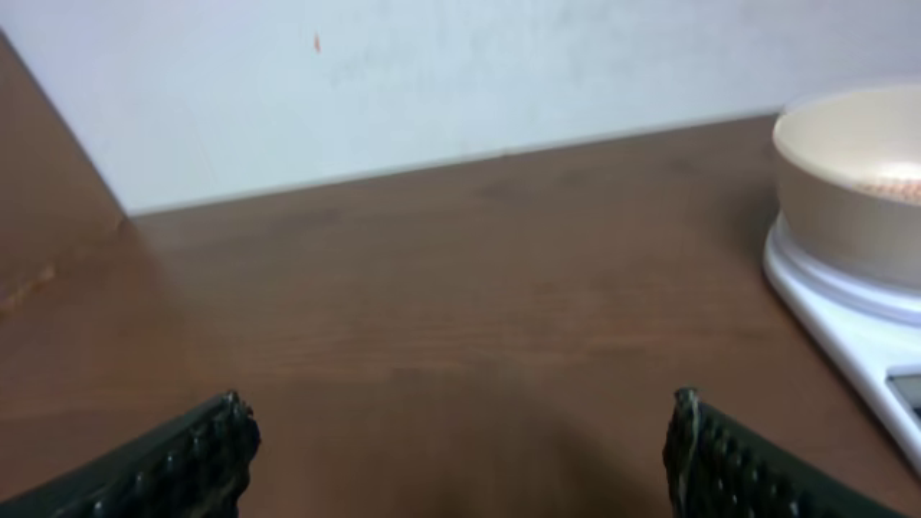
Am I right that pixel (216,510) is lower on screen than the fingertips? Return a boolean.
True
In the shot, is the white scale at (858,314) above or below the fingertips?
Above
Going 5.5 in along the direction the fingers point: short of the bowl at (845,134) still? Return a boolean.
True
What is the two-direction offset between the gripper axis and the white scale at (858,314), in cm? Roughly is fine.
22 to the right, 7 down
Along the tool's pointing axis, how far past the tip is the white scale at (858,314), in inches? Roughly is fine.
6
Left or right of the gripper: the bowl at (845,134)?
right
